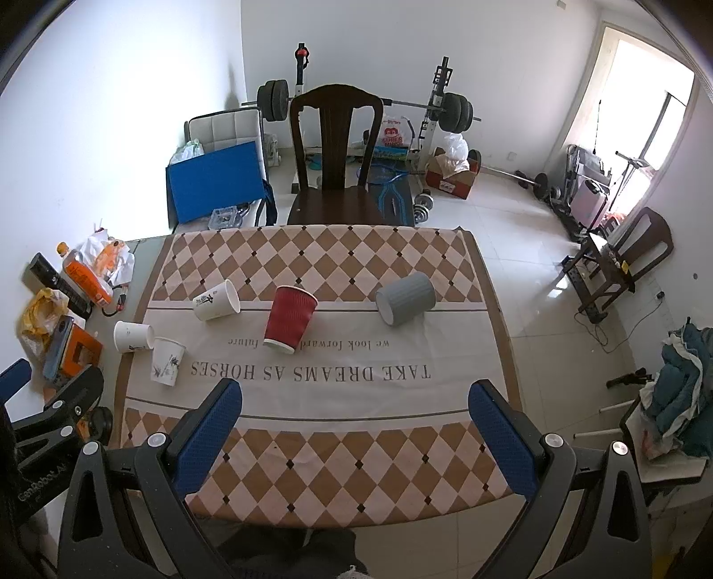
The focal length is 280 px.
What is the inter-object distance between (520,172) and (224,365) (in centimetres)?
312.2

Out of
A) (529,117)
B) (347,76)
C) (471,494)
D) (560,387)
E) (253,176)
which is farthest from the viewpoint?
(529,117)

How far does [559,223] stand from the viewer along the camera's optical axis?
2.082 meters

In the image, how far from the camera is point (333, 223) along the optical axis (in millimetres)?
1188

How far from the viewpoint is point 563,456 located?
56 mm

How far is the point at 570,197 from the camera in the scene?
2.008 m

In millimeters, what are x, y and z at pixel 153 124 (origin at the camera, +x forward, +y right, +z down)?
(723, -833, -738)

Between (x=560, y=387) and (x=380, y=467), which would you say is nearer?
(x=380, y=467)

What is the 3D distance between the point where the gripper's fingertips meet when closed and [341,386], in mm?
391

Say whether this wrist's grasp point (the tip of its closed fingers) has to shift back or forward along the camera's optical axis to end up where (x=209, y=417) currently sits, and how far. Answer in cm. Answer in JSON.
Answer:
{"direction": "back", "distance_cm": 4.7}

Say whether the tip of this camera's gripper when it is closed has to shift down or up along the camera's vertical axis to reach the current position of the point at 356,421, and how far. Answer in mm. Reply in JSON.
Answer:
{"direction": "down", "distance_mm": 180}

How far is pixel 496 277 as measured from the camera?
1.598 meters

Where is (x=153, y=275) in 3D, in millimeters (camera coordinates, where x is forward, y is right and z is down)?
(598, -541, -72)

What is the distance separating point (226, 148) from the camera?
1.019m

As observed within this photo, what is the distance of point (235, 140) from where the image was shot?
110.3cm

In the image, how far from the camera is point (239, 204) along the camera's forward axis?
3.792ft

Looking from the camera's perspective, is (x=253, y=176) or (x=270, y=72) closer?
(x=253, y=176)

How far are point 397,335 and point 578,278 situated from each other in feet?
6.810

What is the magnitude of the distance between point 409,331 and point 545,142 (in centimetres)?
285.5

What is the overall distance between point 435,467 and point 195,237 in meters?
0.810

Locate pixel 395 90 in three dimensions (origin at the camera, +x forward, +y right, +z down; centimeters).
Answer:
(166.9, 32.8, -166.3)

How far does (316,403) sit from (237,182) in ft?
3.527

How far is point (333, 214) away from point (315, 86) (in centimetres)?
133.0

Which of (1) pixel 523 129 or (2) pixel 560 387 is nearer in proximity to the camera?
(2) pixel 560 387

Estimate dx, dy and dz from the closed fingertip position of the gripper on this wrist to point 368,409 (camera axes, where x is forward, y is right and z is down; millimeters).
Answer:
(351, 26, 161)

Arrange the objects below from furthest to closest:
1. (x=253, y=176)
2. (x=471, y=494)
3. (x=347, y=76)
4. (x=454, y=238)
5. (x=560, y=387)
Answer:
1. (x=347, y=76)
2. (x=560, y=387)
3. (x=253, y=176)
4. (x=454, y=238)
5. (x=471, y=494)

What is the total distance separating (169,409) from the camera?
43.6 centimetres
